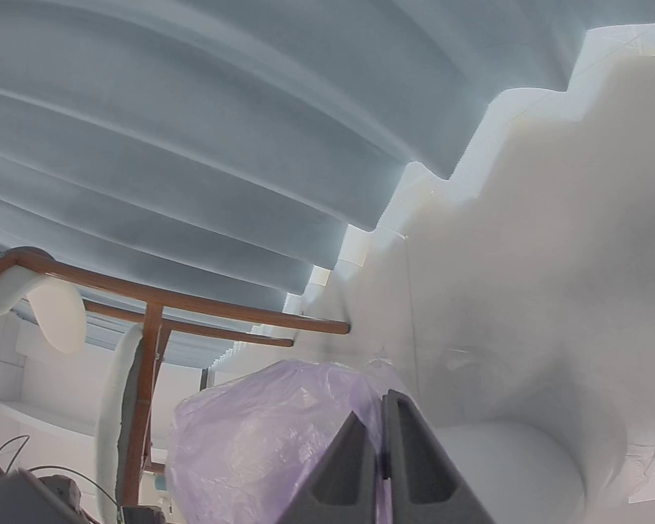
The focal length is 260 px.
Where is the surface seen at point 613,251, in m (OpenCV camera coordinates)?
(0.270, -0.012, 0.161)

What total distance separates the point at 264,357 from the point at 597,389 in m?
1.12

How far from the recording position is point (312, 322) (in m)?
0.53

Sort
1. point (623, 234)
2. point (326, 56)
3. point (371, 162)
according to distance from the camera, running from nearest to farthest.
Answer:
point (623, 234) < point (326, 56) < point (371, 162)

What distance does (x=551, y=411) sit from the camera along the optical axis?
0.601 feet

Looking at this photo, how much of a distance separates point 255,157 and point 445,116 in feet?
0.95

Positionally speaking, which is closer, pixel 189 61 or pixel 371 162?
pixel 189 61

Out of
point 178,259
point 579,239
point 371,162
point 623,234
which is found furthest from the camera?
point 178,259

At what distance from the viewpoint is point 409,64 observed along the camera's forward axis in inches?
11.03

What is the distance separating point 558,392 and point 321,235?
1.689 feet

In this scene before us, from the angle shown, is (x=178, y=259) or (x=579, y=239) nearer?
(x=579, y=239)

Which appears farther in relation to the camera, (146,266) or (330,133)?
(146,266)

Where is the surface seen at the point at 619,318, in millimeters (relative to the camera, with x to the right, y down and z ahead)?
(268, 54, 150)

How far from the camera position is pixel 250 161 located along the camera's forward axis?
15.95 inches

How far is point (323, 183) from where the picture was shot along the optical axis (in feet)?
1.46

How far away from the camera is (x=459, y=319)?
31.6 cm

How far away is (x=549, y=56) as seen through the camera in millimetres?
202

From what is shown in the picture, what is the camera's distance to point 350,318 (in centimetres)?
58.3

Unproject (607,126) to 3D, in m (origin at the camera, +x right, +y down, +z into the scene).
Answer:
(0.317, -0.168, 0.180)

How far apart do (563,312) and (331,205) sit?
38.6 cm

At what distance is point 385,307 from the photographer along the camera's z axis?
47.7 cm

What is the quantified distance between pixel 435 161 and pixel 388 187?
120 mm

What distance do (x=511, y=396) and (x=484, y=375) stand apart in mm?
43
